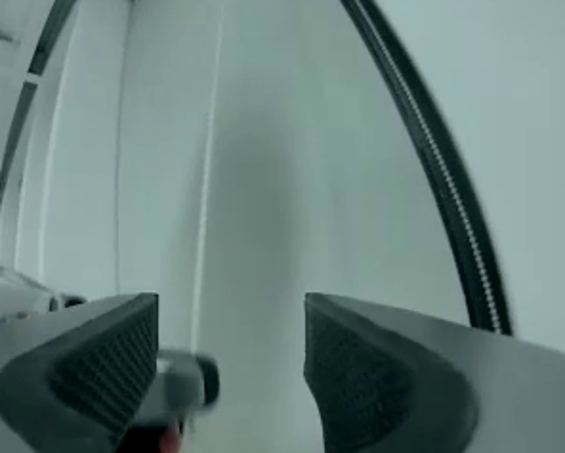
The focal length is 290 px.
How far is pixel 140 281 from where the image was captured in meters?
0.67

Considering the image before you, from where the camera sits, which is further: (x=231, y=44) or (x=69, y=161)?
(x=69, y=161)

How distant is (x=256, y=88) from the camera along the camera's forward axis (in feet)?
1.60

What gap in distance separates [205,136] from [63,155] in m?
0.47

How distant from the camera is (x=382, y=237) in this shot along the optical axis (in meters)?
0.36

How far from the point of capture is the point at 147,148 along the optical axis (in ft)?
2.31

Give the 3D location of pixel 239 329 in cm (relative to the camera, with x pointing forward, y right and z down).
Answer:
(47.9, -6.7, 17.2)

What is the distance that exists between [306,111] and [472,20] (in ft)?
0.88

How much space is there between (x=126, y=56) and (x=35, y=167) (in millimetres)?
1017

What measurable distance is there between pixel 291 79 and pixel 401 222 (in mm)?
289

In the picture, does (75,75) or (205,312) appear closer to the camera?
(205,312)

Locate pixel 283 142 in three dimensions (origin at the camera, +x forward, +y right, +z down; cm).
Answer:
(45.0, 0.4, -13.3)

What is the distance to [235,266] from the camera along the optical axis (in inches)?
19.36

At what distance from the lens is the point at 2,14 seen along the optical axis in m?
0.96

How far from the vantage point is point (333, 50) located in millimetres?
401

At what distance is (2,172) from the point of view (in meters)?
2.47

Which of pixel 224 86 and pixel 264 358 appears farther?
pixel 224 86

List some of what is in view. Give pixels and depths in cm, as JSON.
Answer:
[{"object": "light panel", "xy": [294, 150], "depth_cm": 43.8}]
